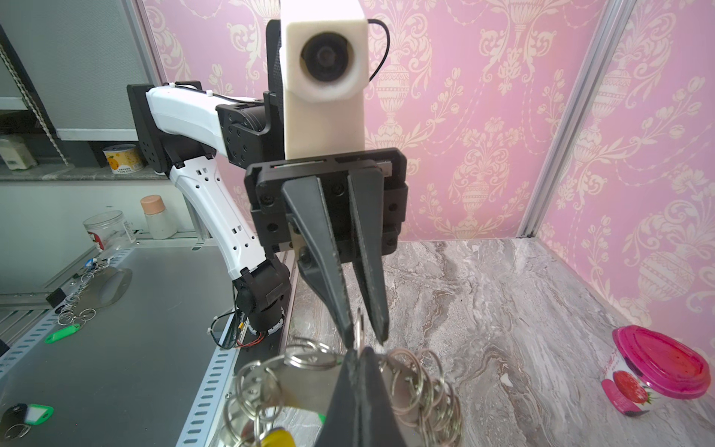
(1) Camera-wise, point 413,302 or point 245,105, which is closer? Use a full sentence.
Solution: For point 413,302 versus point 245,105, closer to the camera is point 245,105.
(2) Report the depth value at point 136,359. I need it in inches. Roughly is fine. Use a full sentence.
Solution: Measured from the camera, point 136,359 is 18 inches away.
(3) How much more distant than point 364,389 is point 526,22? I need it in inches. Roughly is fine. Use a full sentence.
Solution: Seen from the camera, point 526,22 lies further off than point 364,389 by about 19 inches.
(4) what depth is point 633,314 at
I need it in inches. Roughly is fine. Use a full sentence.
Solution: Relative to the camera, point 633,314 sits at a depth of 22 inches.
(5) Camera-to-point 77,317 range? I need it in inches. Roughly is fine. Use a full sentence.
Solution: Relative to the camera, point 77,317 sits at a depth of 20 inches.
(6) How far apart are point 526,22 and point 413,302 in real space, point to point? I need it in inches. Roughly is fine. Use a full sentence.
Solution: Going straight from point 526,22 to point 413,302 covers 25 inches.
